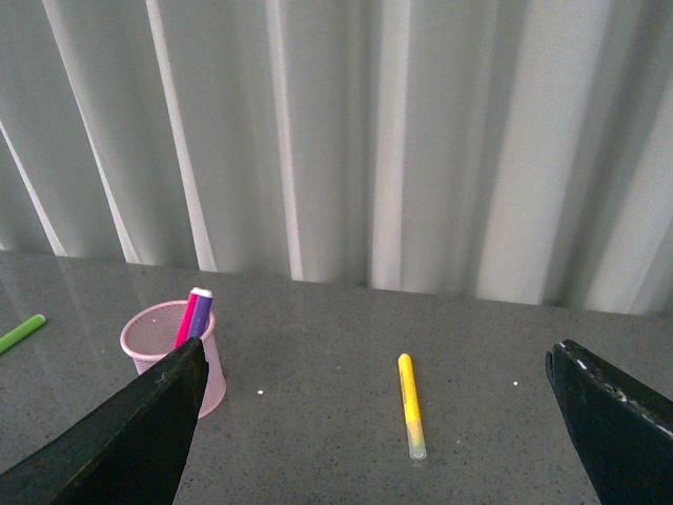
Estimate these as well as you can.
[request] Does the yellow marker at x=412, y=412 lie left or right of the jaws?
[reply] Horizontally, the yellow marker at x=412, y=412 is offset from the gripper to the right.
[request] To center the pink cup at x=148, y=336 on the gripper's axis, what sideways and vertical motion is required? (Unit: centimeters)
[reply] The sideways and vertical offset from the gripper's axis to the pink cup at x=148, y=336 is 20.4 cm to the left and 21.8 cm down.
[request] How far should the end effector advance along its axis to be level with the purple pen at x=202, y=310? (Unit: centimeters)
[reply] Depth-wise, along the approach, the purple pen at x=202, y=310 lies in front of the fingers by 26.1 cm.
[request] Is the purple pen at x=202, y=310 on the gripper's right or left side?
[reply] The side of the gripper that the purple pen at x=202, y=310 is on is the left.
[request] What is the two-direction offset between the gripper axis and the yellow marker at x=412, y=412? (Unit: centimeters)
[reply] The sideways and vertical offset from the gripper's axis to the yellow marker at x=412, y=412 is 7.0 cm to the right and 28.5 cm down.
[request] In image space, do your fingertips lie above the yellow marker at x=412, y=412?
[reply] Yes.
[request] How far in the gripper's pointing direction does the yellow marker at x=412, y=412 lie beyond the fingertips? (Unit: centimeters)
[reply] Ignoring sideways offset, the yellow marker at x=412, y=412 is ahead of the fingertips along the gripper's axis by 21.7 cm.
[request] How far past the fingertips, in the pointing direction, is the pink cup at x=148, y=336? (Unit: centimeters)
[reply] Counting only the direction the gripper points, the pink cup at x=148, y=336 is ahead of the jaw tips by 25.8 cm.
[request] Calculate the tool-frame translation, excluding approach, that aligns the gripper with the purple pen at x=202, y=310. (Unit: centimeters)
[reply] To center the purple pen at x=202, y=310 on the tool axis, the gripper moves 14.4 cm to the left and 18.8 cm down.
